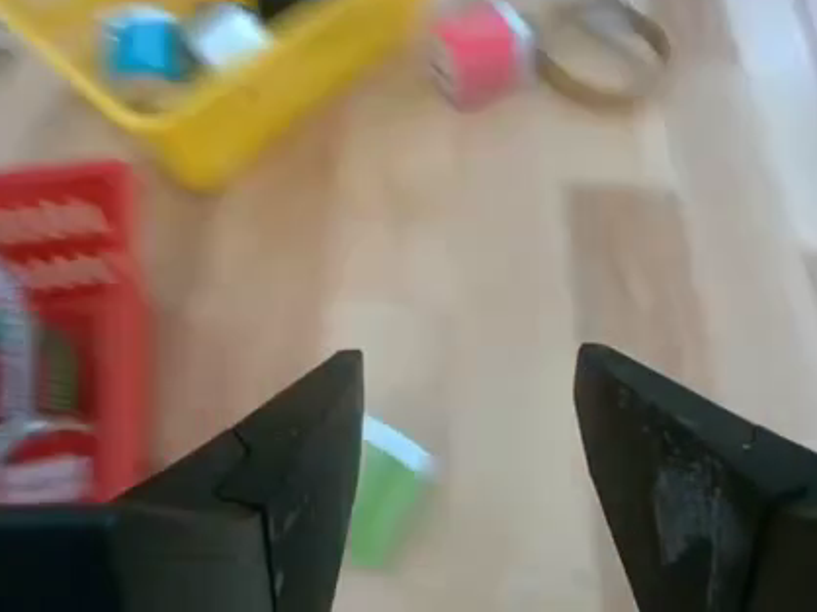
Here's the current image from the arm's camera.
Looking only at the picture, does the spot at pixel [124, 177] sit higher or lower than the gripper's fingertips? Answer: Higher
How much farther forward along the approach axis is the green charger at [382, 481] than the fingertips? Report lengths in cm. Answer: 4.2 cm
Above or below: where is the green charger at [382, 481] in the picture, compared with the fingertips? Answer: Below
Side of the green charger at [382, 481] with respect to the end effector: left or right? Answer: Left
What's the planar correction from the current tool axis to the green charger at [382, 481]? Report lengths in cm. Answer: Left: 2.0 cm, down: 5.6 cm
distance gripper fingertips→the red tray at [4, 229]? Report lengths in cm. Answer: 15.8 cm
